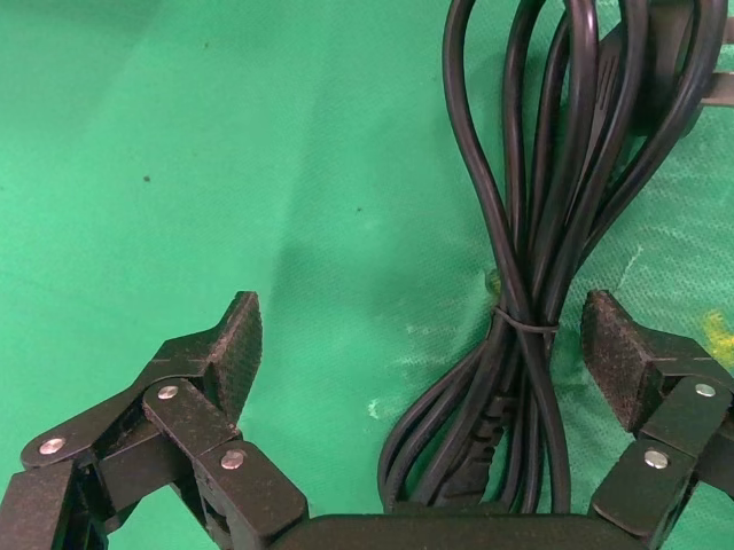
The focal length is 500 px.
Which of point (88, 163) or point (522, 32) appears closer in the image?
point (522, 32)

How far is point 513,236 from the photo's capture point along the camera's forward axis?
14.6cm

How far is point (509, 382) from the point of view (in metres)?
0.150

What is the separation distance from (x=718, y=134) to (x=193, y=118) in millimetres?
175

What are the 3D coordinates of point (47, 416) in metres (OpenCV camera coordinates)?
(-0.156, 0.069, 0.248)

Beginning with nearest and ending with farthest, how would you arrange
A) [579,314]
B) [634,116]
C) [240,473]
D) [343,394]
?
[240,473] → [634,116] → [579,314] → [343,394]

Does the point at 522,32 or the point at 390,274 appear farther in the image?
the point at 390,274

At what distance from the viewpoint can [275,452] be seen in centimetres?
20.1

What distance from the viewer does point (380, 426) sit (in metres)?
0.183

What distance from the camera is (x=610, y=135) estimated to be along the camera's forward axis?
0.119m

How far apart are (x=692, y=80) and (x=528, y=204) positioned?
0.167ft

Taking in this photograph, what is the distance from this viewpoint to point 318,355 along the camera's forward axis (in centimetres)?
18.8

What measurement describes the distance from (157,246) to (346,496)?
126 mm

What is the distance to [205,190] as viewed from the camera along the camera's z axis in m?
0.196

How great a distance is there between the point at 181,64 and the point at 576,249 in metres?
0.158

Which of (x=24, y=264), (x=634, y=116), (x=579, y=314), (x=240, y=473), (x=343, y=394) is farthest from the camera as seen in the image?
(x=24, y=264)

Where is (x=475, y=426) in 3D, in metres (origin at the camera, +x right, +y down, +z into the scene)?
(0.034, 0.048, 0.154)

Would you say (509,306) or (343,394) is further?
(343,394)

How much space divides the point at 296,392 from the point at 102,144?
13.0cm

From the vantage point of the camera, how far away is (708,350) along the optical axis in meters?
0.138

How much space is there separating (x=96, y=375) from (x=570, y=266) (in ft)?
0.689

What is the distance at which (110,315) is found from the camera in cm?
22.4

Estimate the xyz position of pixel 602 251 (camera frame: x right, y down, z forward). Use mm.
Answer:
(71, -7, 146)
